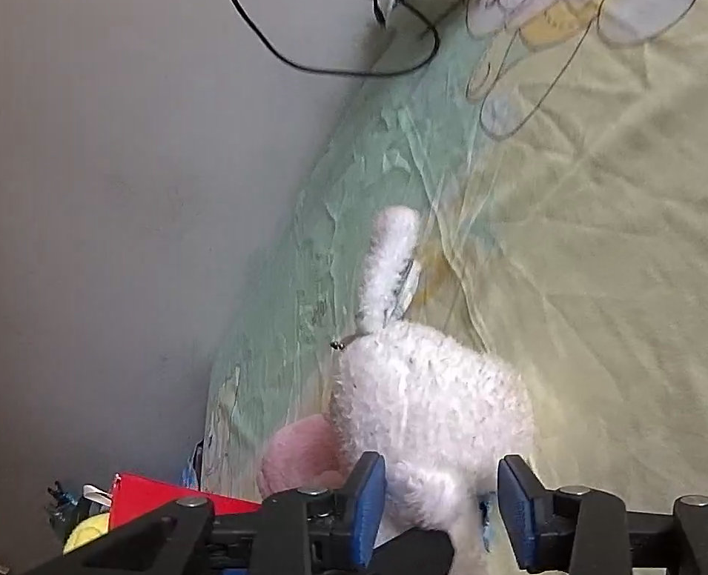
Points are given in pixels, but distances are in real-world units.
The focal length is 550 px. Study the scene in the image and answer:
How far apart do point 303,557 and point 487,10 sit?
1.262 feet

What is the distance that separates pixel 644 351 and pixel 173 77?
546 mm

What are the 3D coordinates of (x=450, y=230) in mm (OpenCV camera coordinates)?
(53, -32, 303)

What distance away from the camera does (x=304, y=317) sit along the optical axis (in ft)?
1.61

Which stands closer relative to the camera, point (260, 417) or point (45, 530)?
point (260, 417)

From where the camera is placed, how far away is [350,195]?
1.576 feet

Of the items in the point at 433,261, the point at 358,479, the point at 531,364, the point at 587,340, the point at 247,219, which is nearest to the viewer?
the point at 358,479

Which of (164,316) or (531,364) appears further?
(164,316)

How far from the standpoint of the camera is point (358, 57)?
553 mm

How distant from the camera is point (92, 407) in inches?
34.70

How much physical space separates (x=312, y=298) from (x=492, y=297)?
0.843 ft

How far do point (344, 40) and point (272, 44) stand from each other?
75 mm

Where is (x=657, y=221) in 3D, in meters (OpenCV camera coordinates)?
(0.105, -0.025, 0.171)

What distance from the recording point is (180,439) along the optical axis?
960 mm

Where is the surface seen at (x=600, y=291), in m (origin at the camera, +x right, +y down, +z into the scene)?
(0.089, 0.001, 0.188)

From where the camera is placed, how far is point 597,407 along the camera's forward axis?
17.1cm

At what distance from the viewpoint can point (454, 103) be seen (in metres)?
0.35

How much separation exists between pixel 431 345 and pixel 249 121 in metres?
0.50

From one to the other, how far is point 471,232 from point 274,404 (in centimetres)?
28.3

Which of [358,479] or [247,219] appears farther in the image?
[247,219]

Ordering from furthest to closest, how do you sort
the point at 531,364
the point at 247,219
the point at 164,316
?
1. the point at 164,316
2. the point at 247,219
3. the point at 531,364

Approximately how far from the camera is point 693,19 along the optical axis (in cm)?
17.6

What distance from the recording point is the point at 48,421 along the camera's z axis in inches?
35.35
